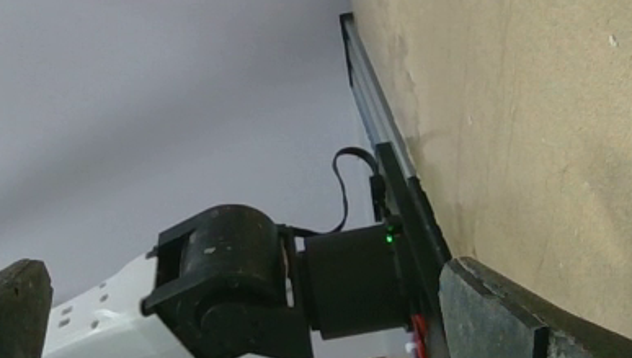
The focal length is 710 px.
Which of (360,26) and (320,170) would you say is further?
(320,170)

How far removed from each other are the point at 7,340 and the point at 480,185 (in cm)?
18.6

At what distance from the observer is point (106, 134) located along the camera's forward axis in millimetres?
672

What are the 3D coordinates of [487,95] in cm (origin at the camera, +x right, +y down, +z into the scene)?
(5.3, -2.6, 22.8)

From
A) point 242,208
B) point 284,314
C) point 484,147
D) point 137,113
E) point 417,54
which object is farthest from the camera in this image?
point 137,113

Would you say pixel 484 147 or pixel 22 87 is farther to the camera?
pixel 22 87

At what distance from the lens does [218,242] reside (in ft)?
1.30

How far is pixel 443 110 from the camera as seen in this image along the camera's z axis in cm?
30.0

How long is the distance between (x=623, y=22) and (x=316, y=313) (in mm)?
295

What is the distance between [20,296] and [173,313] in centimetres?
26.3

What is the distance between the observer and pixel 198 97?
2.174 ft

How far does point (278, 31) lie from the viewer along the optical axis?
636 millimetres

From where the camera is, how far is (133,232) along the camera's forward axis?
2.419 feet

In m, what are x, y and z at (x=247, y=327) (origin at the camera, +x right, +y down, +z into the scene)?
(-0.038, 0.081, 0.383)

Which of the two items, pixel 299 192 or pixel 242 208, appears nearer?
pixel 242 208

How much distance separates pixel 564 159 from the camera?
0.564ft

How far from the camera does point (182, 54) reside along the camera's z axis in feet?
2.09

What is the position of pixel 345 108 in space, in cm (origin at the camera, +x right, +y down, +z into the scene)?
(2.6, -6.7, 68.8)

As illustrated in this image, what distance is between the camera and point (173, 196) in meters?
0.72

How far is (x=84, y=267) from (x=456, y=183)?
1.816 ft

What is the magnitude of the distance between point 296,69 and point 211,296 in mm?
329

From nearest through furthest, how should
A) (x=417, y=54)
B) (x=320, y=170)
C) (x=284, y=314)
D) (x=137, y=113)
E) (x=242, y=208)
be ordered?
(x=417, y=54), (x=284, y=314), (x=242, y=208), (x=137, y=113), (x=320, y=170)

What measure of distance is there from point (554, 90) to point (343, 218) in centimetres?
58.2
